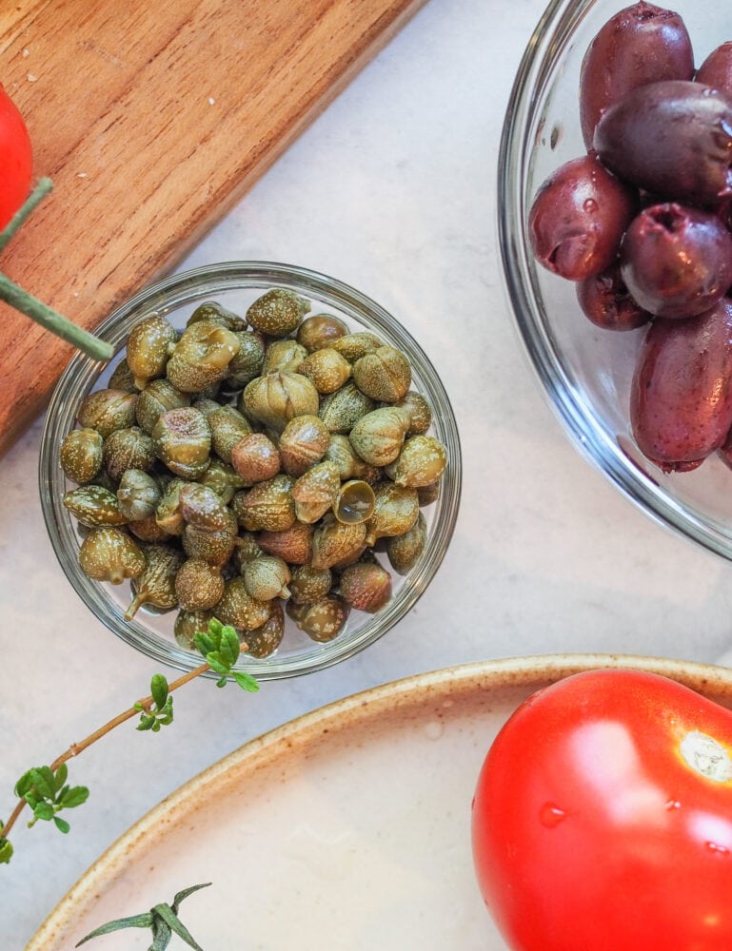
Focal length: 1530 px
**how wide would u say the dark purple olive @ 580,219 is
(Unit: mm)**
17 mm

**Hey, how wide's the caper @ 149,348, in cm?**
0.7 cm

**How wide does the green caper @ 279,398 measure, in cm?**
1.2 cm

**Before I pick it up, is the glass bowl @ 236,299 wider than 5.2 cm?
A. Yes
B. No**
A

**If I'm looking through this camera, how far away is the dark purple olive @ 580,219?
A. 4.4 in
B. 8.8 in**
B

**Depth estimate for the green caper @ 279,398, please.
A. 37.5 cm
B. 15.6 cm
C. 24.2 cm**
C

